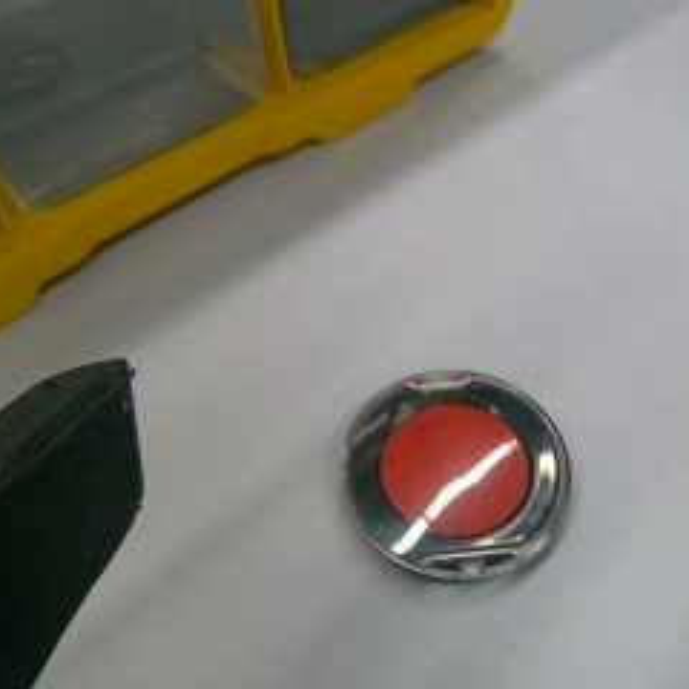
To grasp the round red disc at (455, 455), the gripper must open about 3.8 cm.
In camera coordinates, the round red disc at (455, 455) has a depth of 17.2 cm.
